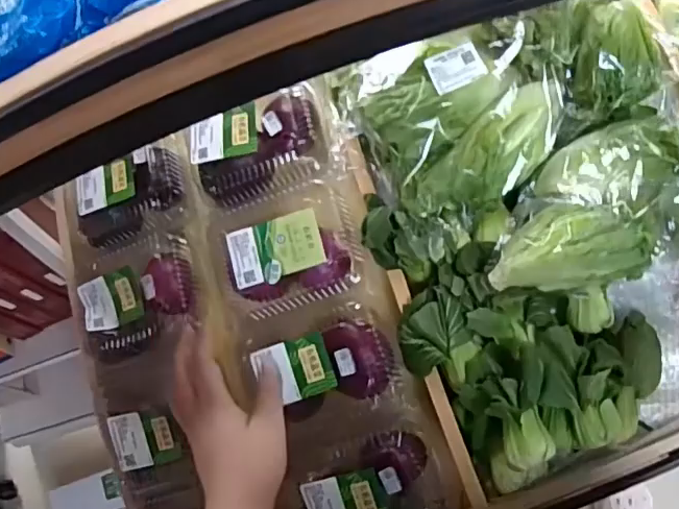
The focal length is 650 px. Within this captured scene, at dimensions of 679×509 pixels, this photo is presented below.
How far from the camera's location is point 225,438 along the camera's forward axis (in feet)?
1.377

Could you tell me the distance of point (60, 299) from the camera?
96.0 cm

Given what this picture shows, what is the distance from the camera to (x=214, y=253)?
72.4cm

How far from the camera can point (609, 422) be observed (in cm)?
58.5

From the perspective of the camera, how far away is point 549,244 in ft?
1.949

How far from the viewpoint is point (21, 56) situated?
0.312 meters

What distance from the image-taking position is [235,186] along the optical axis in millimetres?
720

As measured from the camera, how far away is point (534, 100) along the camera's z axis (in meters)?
0.640

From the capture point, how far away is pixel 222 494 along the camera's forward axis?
409 millimetres

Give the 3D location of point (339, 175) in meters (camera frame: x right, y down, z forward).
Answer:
(-0.001, -0.086, 0.705)
